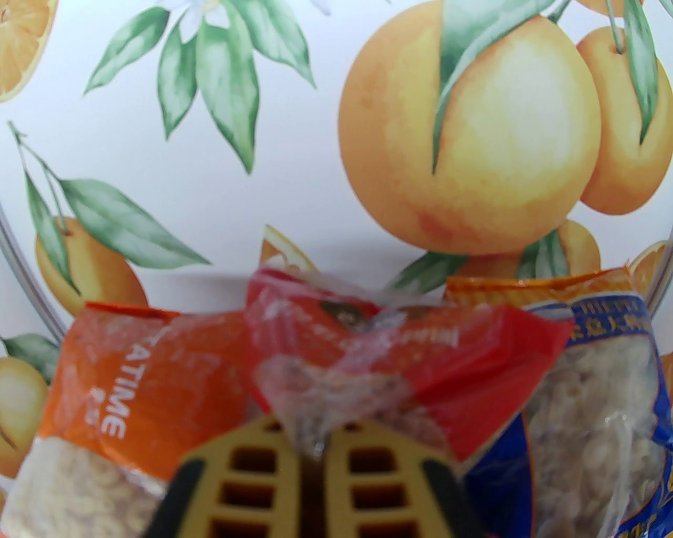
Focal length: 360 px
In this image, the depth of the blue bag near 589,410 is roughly 12.4 cm.
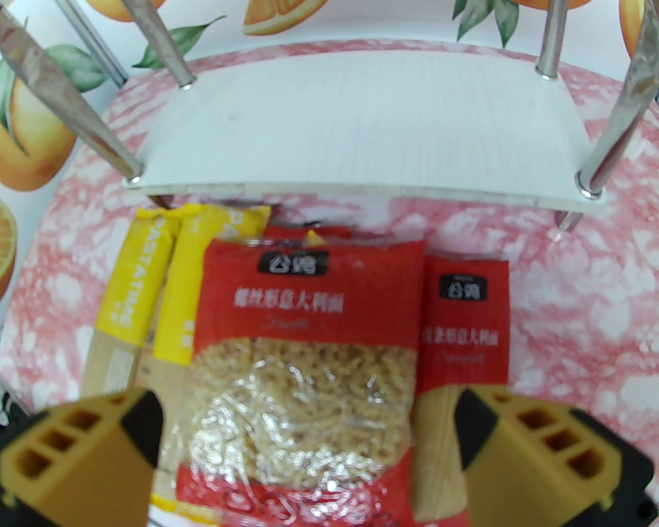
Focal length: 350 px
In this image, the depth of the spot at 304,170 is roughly 28.5 cm.
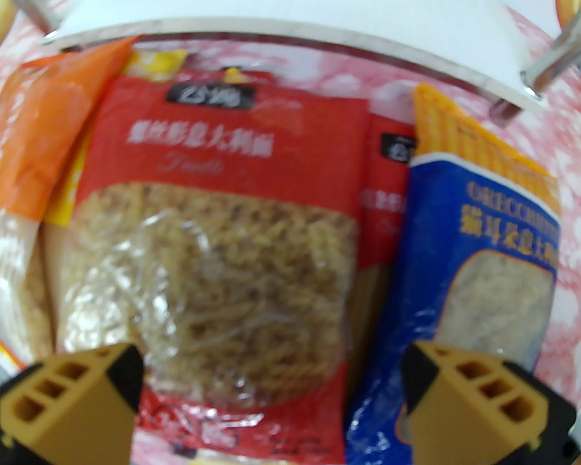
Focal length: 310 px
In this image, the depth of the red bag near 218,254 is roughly 13.3 cm.
